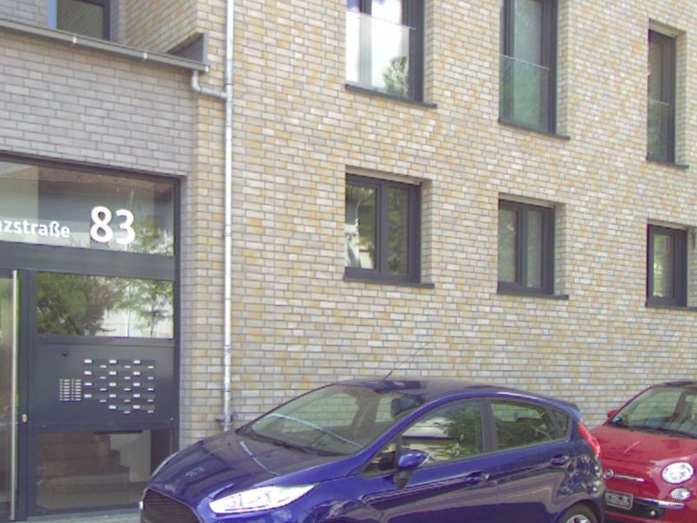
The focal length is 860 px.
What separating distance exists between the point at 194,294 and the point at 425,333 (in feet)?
11.0

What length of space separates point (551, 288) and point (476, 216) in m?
1.91

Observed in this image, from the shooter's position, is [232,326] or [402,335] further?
[402,335]

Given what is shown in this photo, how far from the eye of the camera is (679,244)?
15.1m

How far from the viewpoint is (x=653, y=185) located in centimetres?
1441

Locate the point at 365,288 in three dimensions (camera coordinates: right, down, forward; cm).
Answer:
(17, 31, 1029)

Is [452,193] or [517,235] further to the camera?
[517,235]

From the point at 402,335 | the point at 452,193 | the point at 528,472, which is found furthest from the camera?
the point at 452,193

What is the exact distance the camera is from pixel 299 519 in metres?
5.22

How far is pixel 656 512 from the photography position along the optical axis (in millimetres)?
8308

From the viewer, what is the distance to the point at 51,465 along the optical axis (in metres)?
9.74

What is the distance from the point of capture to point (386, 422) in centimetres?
601

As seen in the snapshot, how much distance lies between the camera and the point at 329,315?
988cm

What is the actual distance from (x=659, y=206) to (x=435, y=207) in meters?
4.81

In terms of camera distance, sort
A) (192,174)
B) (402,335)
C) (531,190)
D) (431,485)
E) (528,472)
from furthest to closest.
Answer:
(531,190), (402,335), (192,174), (528,472), (431,485)

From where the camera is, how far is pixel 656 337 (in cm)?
1420

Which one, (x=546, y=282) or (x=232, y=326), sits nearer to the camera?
(x=232, y=326)

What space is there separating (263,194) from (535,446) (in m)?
4.08

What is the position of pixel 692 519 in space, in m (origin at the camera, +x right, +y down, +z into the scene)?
(3.07, 2.27, 8.28)

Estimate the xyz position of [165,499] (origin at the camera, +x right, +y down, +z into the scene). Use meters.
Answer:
(-1.22, 1.53, 5.55)

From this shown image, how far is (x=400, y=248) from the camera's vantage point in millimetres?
11326

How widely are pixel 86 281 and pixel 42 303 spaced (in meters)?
1.60

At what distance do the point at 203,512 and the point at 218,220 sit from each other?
425 cm
